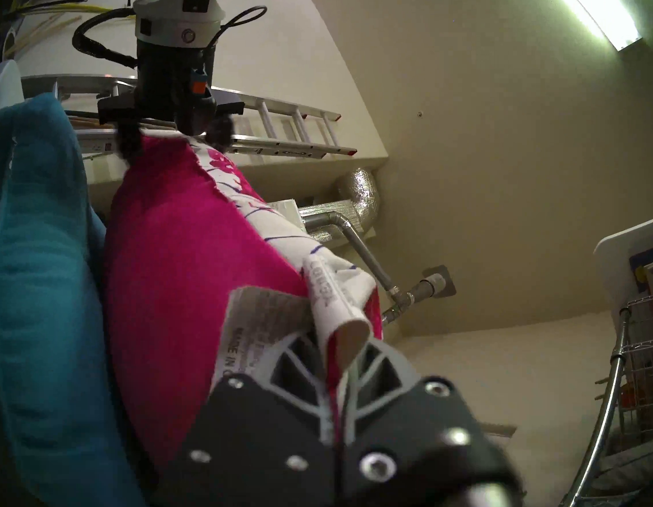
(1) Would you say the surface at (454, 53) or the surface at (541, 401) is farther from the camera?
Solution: The surface at (454, 53).
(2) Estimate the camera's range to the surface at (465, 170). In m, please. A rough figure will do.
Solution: 2.1 meters.
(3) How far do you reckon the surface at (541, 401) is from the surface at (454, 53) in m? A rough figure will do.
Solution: 2.3 meters.
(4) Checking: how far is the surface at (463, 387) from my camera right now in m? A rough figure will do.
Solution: 1.5 meters.
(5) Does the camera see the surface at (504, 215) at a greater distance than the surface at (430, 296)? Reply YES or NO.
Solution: NO.
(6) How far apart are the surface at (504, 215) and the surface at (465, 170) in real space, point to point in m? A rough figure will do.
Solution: 0.5 meters.
